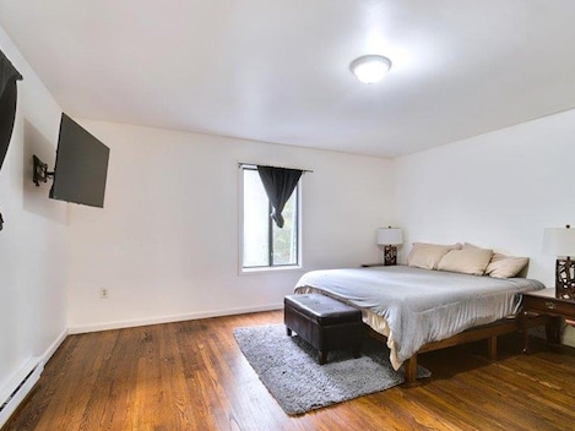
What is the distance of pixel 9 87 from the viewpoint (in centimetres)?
204

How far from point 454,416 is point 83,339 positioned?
3621 mm

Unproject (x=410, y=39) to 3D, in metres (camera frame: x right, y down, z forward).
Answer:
(0.79, -1.12, 2.05)

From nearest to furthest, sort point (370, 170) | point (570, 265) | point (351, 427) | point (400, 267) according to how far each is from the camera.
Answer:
point (351, 427), point (570, 265), point (400, 267), point (370, 170)

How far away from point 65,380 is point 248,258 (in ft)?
7.95

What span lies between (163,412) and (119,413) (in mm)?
270

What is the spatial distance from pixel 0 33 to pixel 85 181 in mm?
1110

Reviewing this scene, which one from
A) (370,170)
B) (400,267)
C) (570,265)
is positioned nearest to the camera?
(570,265)

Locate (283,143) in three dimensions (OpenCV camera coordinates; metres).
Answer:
(-0.02, -1.02, 4.81)

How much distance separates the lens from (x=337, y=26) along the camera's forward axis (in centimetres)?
197

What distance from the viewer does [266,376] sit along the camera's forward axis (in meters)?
2.57

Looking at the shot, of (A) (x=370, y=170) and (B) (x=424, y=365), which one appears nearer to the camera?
(B) (x=424, y=365)

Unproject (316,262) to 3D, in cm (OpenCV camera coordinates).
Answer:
(48, 73, 499)

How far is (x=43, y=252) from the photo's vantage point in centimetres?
308

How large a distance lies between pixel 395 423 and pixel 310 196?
347 centimetres

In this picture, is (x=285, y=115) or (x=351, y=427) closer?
(x=351, y=427)

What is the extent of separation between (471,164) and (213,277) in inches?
146

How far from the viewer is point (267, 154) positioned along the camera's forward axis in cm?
478

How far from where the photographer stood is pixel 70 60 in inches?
104

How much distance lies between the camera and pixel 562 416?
178 cm

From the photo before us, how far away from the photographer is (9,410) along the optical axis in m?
2.16

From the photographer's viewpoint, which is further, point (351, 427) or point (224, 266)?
point (224, 266)

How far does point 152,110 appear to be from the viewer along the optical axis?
143 inches
